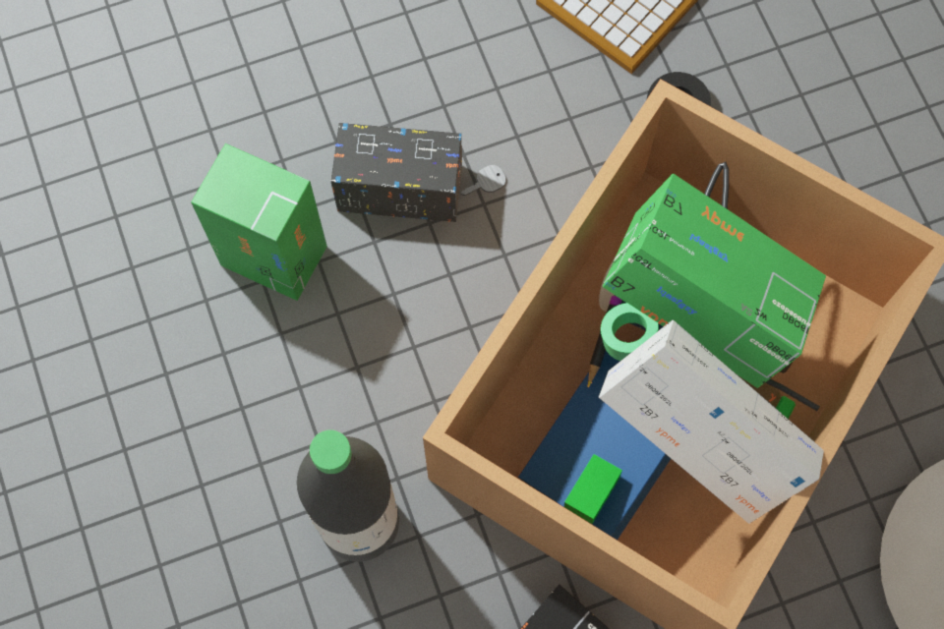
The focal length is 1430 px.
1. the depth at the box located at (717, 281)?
1.20m.
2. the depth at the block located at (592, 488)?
1.28m.
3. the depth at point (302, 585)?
1.34m.
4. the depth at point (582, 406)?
1.33m.
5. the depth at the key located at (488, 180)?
1.47m.
